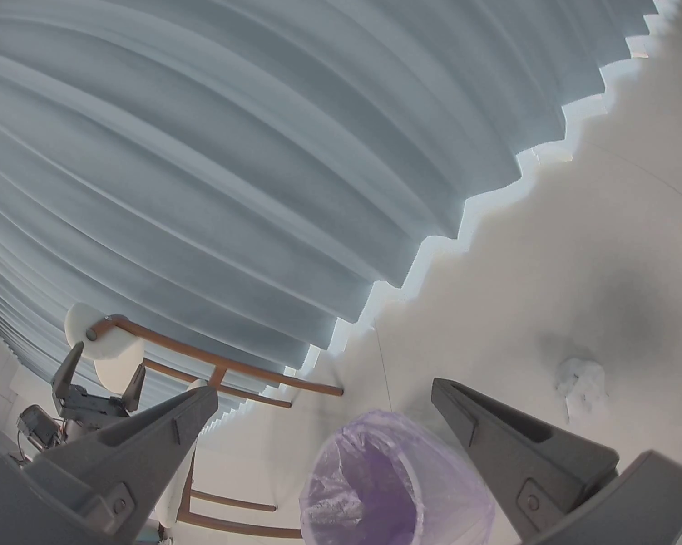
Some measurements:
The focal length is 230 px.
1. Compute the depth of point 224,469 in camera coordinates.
44.3 inches
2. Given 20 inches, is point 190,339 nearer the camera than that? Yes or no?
no
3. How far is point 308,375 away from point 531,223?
35.7 inches
